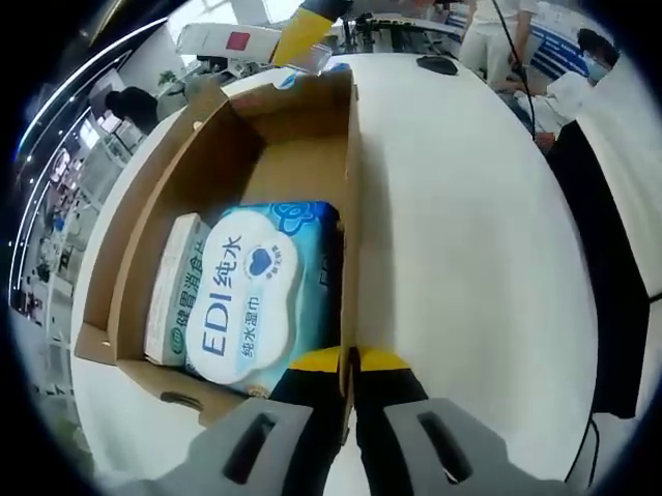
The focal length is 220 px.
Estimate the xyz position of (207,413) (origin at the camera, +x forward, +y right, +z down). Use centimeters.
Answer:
(7.0, -6.1, 7.8)

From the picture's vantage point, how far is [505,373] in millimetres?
108

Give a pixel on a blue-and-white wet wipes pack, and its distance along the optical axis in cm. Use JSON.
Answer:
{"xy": [254, 295], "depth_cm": 11.3}

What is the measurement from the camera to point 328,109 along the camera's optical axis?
0.21 m

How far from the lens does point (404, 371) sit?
0.07 metres

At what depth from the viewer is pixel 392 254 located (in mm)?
173

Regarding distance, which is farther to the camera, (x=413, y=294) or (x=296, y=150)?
(x=296, y=150)

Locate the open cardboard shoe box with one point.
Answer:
(155, 207)

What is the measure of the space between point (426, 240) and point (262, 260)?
0.426ft

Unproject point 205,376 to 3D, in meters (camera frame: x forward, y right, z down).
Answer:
(0.098, -0.076, 0.075)

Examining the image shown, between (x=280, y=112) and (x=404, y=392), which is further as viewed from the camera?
(x=280, y=112)

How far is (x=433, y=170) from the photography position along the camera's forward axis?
20.3 centimetres

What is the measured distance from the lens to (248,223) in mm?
136

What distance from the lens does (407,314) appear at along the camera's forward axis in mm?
150

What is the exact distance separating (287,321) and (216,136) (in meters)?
0.21

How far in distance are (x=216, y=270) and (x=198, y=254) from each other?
0.04 meters

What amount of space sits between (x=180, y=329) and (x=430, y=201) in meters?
0.23

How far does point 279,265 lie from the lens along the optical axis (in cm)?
11.8

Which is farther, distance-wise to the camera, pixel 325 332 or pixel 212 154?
pixel 212 154

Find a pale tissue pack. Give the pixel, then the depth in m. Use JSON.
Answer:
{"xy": [174, 290], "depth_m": 0.123}
